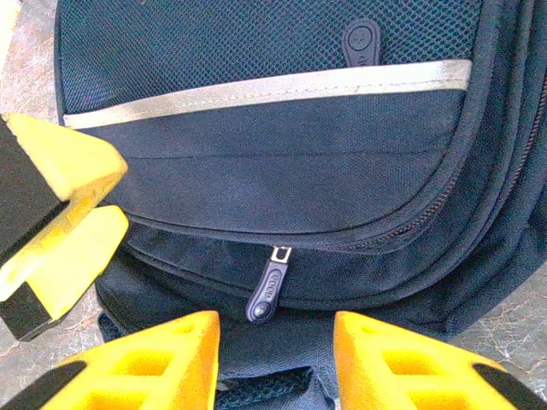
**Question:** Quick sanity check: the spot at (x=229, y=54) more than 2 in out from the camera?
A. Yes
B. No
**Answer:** A. Yes

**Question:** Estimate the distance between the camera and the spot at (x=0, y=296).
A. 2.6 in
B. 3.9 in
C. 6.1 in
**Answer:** B. 3.9 in

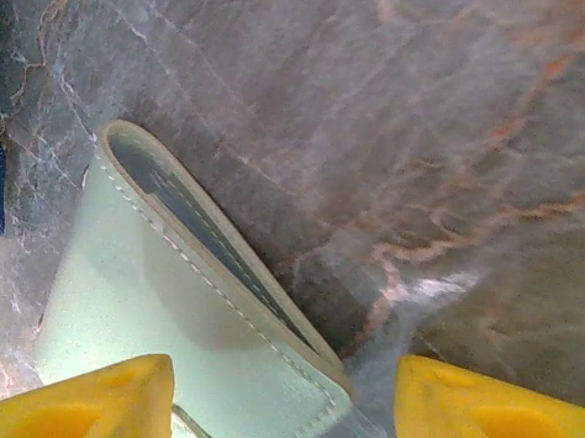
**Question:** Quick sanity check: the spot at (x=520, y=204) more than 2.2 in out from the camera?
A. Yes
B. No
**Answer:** A. Yes

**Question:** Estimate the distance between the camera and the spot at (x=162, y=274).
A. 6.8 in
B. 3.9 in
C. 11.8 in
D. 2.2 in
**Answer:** B. 3.9 in

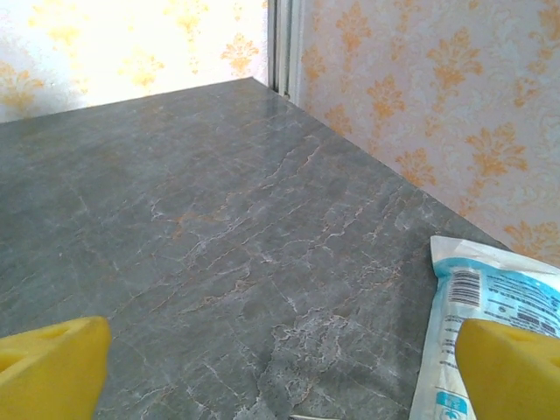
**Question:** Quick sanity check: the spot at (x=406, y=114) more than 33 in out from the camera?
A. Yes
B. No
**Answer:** B. No

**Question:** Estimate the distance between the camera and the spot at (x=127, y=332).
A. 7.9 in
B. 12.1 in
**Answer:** A. 7.9 in

